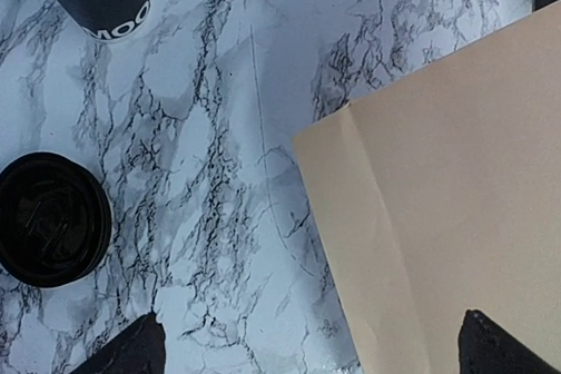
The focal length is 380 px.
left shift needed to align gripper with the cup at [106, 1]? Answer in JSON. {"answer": true}
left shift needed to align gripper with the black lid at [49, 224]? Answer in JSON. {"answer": true}
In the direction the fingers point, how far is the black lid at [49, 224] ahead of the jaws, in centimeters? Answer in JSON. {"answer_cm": 10.9}
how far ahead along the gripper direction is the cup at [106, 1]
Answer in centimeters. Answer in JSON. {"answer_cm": 17.2}
